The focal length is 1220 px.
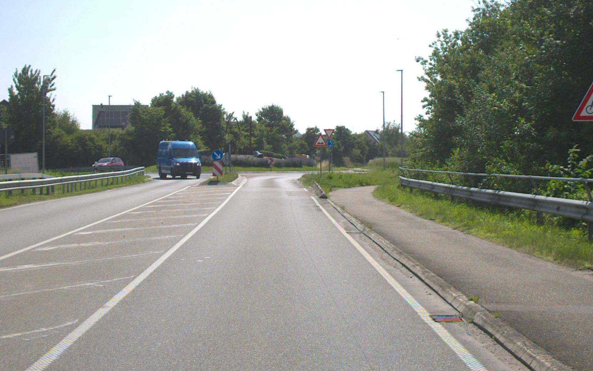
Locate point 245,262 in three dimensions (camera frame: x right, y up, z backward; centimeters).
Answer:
(-75, -113, -1816)

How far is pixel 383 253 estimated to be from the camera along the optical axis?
20.1 meters

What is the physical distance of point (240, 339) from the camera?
1038 cm

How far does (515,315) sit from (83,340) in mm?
3999

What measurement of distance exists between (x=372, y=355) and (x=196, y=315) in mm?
2918

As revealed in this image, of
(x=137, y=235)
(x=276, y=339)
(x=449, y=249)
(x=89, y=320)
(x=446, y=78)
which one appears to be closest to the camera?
(x=276, y=339)

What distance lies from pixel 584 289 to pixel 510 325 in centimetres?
340

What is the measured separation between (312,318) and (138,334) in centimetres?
198

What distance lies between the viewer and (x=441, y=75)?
5051 centimetres

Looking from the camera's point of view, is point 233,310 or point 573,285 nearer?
point 233,310

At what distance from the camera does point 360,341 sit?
34.3 feet

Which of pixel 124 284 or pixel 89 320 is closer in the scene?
pixel 89 320

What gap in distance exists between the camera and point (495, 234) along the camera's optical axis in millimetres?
23437

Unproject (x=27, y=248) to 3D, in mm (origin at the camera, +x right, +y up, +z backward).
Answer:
(-4445, -1033, -20155)

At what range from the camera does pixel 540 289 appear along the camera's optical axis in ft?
45.5

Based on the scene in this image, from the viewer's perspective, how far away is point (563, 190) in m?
23.4

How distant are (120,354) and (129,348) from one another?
370 mm

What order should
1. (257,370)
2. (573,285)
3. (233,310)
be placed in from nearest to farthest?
(257,370)
(233,310)
(573,285)

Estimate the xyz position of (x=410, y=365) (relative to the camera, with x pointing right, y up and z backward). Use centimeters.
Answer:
(86, -135, -922)

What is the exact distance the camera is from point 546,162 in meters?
28.7

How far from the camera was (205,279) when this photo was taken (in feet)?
51.1

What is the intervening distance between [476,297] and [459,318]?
88 cm

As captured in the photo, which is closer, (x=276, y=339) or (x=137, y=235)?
(x=276, y=339)
